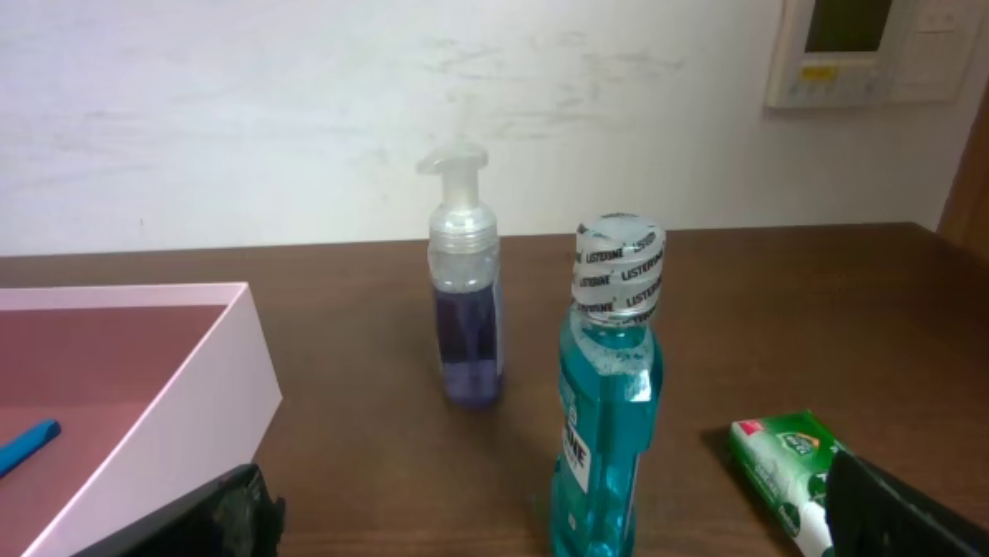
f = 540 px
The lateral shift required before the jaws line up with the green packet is 14.2cm to the right.
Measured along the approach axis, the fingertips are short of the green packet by 16.2cm.
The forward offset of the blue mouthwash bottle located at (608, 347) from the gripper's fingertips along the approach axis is 9.4cm.
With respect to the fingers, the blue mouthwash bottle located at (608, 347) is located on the right.
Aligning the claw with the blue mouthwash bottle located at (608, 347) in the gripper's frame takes 2.9cm to the right and 2.4cm down.
